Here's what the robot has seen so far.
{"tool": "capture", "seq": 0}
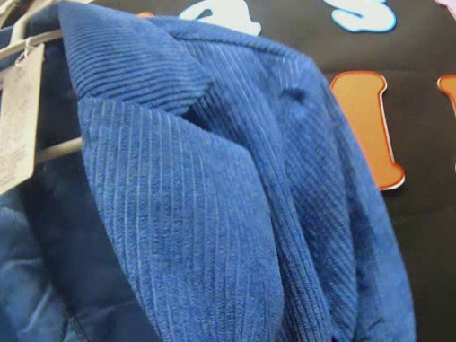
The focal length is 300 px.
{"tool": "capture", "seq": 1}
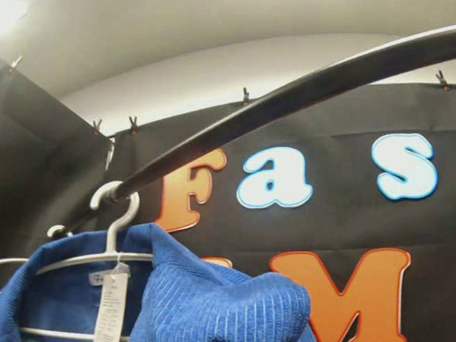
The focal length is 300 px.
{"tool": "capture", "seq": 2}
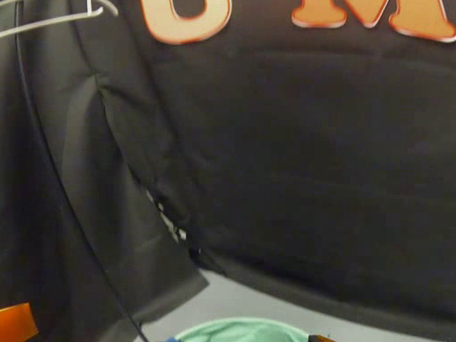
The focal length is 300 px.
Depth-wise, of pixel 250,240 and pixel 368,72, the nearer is pixel 368,72.
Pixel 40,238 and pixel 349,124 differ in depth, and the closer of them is pixel 349,124.
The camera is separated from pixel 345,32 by 54.6 cm.
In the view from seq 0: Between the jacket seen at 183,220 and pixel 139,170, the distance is 2.5 cm.
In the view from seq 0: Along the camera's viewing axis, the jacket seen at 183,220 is 9.6 cm out.
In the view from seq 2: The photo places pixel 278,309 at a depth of 95.3 cm.
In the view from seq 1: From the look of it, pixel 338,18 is 179.6 cm from the camera.
